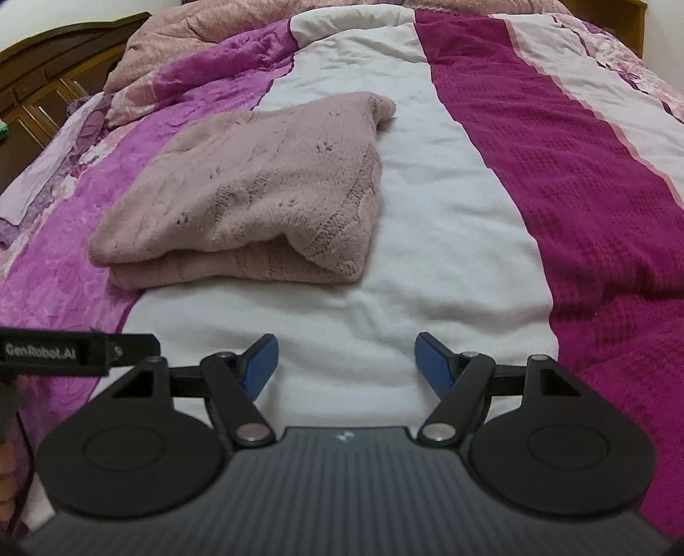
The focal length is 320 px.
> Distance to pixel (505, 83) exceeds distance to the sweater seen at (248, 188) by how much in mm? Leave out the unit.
155
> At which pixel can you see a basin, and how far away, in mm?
no basin in this image
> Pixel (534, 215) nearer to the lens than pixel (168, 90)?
yep
